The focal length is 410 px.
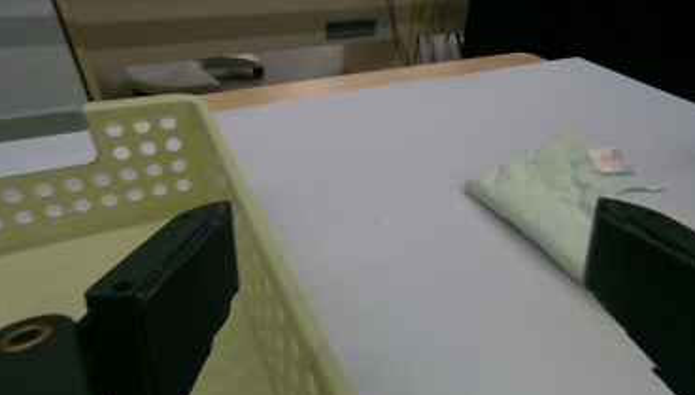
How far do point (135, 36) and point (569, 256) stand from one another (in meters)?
1.364

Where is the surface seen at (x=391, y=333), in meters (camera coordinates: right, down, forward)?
(0.024, 0.074, 0.223)

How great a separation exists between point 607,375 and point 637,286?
0.170 meters

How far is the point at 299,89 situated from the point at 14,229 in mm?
345

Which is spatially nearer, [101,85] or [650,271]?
[650,271]

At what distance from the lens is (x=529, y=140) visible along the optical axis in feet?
1.323

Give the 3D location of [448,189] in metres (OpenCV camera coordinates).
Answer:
(0.083, -0.006, 0.331)

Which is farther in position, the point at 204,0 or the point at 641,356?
the point at 204,0

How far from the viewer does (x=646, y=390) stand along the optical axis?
0.199 meters

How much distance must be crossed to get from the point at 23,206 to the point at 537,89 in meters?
0.529

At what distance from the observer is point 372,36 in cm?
160.9

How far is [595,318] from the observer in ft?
0.765

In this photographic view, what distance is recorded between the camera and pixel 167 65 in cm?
178.7

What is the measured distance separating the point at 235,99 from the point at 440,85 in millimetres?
252

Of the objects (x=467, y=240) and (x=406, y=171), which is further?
(x=406, y=171)

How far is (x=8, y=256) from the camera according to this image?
25.6 centimetres

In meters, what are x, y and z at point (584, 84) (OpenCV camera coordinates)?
(0.322, -0.154, 0.538)

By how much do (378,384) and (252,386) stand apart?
6.0 cm

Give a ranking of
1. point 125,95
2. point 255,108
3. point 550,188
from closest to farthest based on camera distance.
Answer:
point 550,188 → point 255,108 → point 125,95

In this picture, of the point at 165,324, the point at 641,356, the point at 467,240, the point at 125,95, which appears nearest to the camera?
the point at 165,324

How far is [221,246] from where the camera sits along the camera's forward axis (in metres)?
0.083

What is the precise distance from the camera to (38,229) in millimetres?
259

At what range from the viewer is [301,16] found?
1.442 metres
